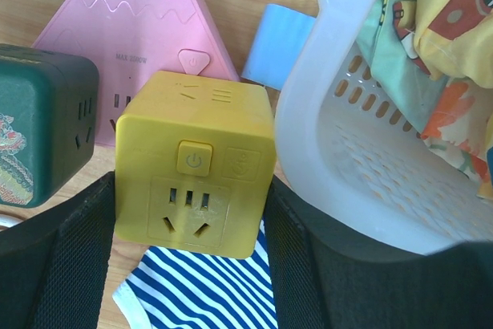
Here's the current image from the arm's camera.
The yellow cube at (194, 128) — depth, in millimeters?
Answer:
The camera is 119 mm from the yellow cube at (194, 128).
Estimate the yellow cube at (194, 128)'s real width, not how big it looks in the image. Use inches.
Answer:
2.2 in
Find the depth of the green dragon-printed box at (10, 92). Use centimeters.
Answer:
Its depth is about 12.0 cm.
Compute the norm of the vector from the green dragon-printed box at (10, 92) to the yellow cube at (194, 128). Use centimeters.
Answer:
Close to 6.6 cm.
